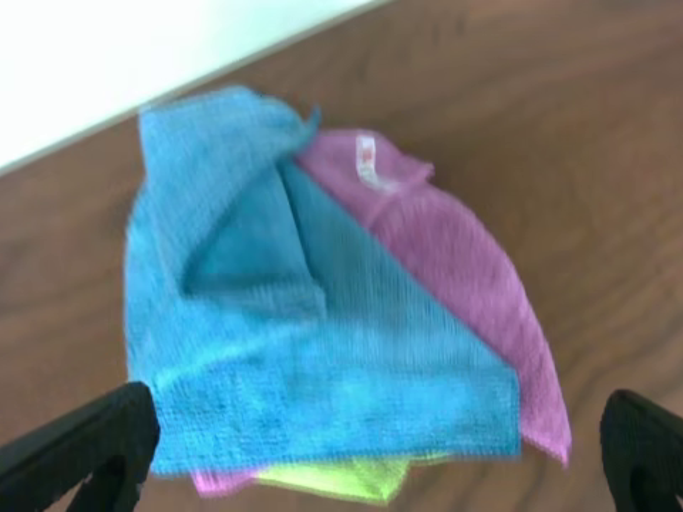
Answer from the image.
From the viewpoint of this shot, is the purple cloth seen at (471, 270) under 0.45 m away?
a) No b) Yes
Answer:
b
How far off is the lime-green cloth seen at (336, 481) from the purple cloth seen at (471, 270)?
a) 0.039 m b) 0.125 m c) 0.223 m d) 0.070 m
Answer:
b
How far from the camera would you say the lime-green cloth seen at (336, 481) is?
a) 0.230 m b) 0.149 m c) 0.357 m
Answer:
a
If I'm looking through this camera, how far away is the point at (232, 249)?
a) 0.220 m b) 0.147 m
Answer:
a
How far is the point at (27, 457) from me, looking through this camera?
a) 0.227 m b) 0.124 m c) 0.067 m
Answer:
c
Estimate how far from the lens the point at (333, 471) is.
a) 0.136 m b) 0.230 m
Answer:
b
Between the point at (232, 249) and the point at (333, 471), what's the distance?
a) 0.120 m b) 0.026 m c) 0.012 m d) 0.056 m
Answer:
a
